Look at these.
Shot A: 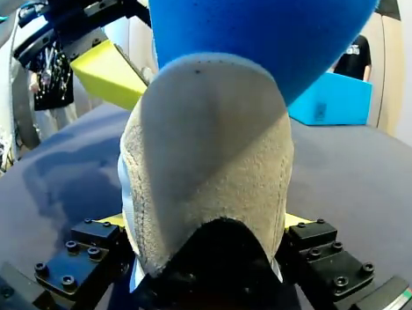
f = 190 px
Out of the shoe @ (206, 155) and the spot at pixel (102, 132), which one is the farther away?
spot at pixel (102, 132)
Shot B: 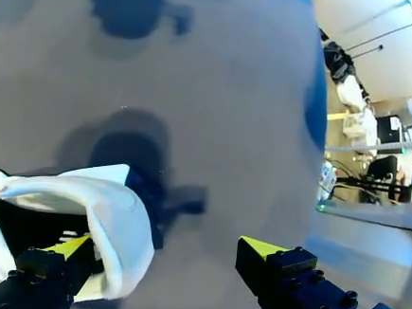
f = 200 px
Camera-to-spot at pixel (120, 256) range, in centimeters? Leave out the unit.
7.5
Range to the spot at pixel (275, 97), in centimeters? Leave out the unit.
26.5
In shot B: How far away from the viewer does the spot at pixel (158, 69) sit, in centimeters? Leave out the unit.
20.3
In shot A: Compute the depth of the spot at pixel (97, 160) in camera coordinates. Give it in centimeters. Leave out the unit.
24.6
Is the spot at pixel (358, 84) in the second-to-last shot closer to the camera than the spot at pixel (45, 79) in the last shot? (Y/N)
N
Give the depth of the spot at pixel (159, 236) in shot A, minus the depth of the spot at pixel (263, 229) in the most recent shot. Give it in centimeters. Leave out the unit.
-19.1
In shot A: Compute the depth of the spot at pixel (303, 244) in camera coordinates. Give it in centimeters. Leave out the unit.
6.7
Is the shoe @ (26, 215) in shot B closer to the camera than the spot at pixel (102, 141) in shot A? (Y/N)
Y
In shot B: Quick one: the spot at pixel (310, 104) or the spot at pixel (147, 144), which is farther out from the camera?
spot at pixel (310, 104)
